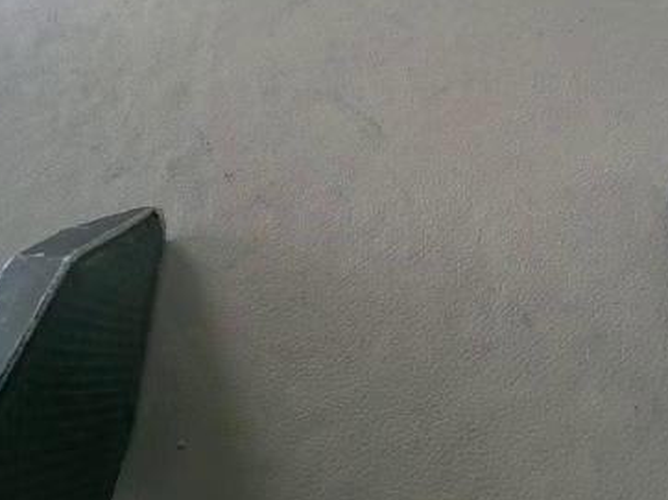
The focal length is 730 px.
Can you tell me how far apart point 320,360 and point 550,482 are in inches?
1.22

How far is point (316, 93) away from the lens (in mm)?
119

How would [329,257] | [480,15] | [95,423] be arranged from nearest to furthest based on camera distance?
[95,423], [329,257], [480,15]

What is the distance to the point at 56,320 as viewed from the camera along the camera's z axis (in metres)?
0.072

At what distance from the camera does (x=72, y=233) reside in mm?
91

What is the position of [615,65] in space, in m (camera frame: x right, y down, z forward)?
(0.047, -0.031, 0.119)

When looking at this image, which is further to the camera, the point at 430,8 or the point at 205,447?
the point at 430,8

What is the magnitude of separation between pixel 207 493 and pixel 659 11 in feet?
0.356

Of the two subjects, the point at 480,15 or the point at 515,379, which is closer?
the point at 515,379

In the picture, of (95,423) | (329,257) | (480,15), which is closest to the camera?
(95,423)

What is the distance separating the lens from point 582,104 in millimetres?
114

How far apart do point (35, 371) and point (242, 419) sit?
0.098 ft

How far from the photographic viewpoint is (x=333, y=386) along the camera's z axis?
0.305ft

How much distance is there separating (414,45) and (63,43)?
6.3 cm

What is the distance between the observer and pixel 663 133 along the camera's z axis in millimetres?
111

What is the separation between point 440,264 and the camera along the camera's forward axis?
101 mm

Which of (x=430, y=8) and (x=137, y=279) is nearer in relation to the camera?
(x=137, y=279)

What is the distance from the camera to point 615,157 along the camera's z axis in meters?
0.109

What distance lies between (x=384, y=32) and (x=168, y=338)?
0.065 meters

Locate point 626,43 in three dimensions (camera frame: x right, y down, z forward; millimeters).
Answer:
(50, -36, 121)

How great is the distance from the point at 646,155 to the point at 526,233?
0.079 feet

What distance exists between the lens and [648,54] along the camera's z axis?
0.393 ft

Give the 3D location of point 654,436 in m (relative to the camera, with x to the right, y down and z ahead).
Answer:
(0.038, 0.022, 0.087)
